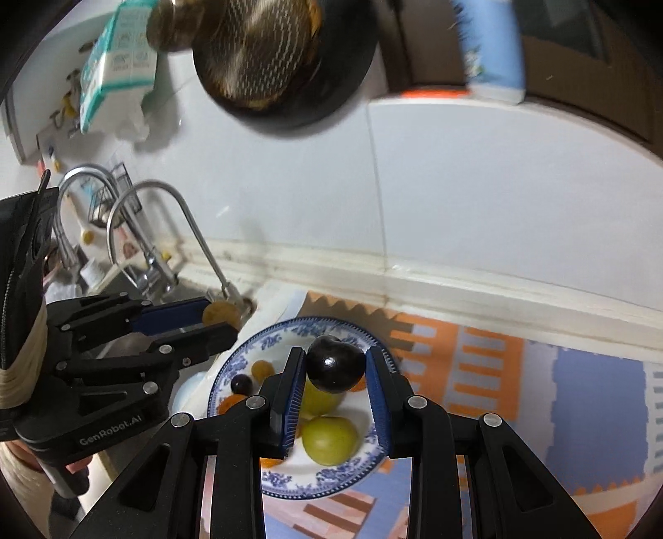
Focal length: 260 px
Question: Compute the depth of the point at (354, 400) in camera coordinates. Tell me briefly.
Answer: Approximately 239 millimeters.

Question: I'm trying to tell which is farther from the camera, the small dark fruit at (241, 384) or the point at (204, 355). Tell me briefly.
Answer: The small dark fruit at (241, 384) is farther.

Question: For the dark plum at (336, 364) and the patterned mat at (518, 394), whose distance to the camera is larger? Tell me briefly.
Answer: The patterned mat is the more distant one.

